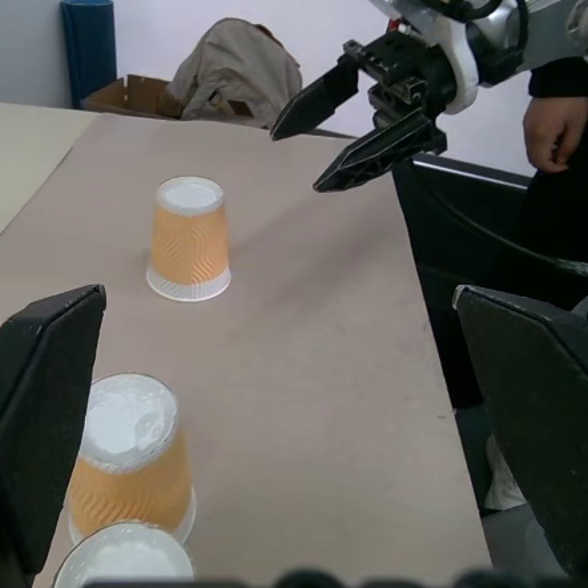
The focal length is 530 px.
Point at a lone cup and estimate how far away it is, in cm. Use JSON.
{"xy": [190, 238], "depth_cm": 40.4}
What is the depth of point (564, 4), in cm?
31.1
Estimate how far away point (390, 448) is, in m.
0.331
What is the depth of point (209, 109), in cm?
122.1
